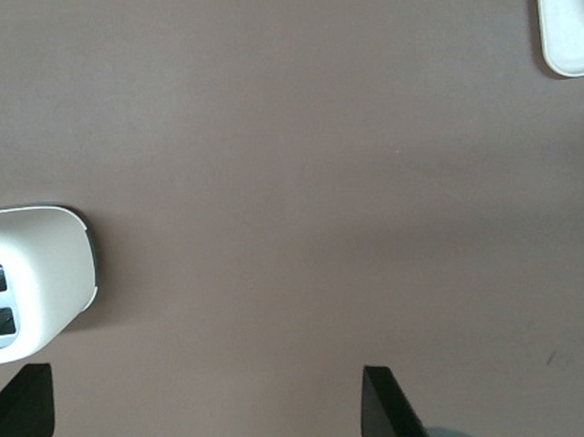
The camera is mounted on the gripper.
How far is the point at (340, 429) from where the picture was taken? 67.7 centimeters.
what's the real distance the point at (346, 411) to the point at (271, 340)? 13.2 centimeters.
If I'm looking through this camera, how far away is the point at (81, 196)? 60.7 centimeters.
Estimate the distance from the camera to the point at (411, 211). 63.5 centimeters.
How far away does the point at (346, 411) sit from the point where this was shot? 67.3 centimeters.
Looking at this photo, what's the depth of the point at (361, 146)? 61.8 centimeters.
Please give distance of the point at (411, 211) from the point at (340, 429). 28.8 centimeters.
